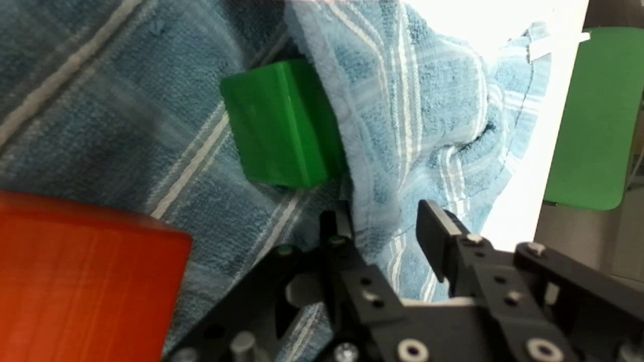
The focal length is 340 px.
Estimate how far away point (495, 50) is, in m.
0.318
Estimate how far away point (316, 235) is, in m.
0.209
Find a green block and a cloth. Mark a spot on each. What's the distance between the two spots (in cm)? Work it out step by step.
Green block: pixel (271, 125), depth ≈ 14.0 cm
Cloth: pixel (375, 135), depth ≈ 14.5 cm
Difference across the image ≈ 4.3 cm
Depth difference = 14.5 - 14.0 = 0.5 cm
Total distance = sqrt(difference across the image^2 + depth difference^2) = sqrt(4.3^2 + 0.5^2) = 4.3 cm
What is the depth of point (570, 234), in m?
1.453
